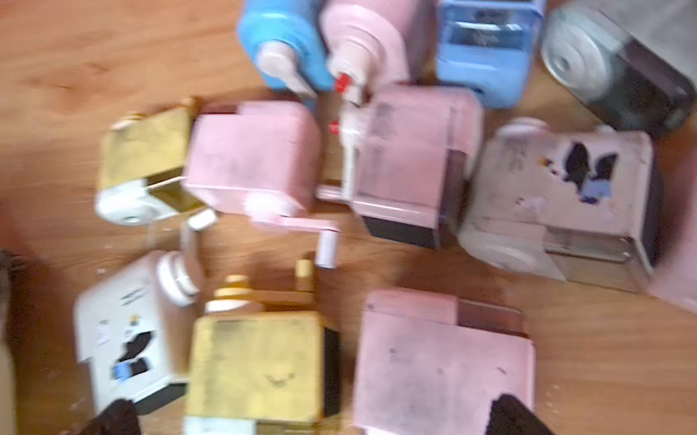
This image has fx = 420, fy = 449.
**How far is the spot at (66,173) beyond the spot at (633,145) as seen from the camera?**
0.154 m

**Please compute the straight-line distance between the spot at (394,282) and the spot at (500,261).**
0.070 m

**distance from camera to the spot at (496,31)?**
0.245 m

**What's the camera's distance to the spot at (500,261)?**
0.261 m

**So which is further, the spot at (394,282) or the spot at (540,236)?**
the spot at (394,282)

**Straight-line distance, the spot at (540,236) to the spot at (289,75)?**
0.183 m

**Distance of the spot at (289,75) from the lens?**
0.283 m

**Could you work out the distance between the spot at (496,31) and the spot at (66,173)?**
0.383 m

